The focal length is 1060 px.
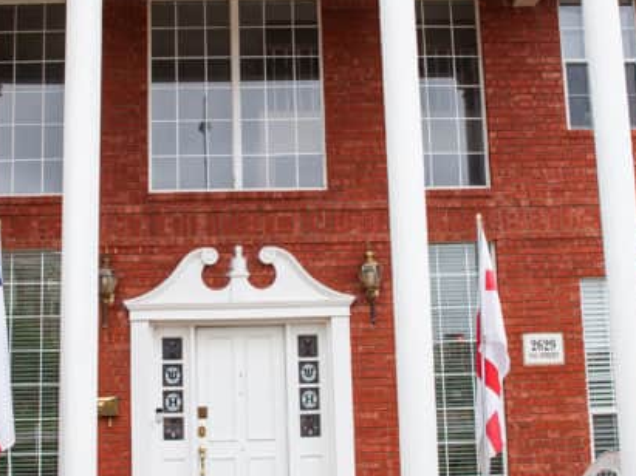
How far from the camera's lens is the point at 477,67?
492 inches

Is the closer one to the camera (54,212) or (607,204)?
(607,204)

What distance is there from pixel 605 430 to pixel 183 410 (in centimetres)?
464

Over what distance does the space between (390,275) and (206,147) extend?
8.35ft

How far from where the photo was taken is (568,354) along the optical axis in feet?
39.1

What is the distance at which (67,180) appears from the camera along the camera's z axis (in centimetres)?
930

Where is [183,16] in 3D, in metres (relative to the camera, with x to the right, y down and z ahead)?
(-1.58, -2.61, 12.23)

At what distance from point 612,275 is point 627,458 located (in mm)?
1623

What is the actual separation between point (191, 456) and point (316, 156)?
362 centimetres

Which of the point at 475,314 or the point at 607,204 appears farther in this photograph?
the point at 475,314

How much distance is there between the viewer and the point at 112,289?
37.3 ft

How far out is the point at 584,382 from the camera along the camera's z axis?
1189cm

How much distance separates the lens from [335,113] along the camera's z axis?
478 inches

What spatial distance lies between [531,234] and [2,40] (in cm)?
649

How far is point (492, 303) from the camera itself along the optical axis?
8.71 m

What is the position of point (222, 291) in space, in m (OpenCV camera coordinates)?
(-1.06, 0.58, 11.56)

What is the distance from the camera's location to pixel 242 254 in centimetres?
1163

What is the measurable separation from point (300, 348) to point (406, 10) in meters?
3.95

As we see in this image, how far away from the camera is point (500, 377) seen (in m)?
8.62

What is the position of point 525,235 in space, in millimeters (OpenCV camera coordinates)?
(2330, -34, 12081)
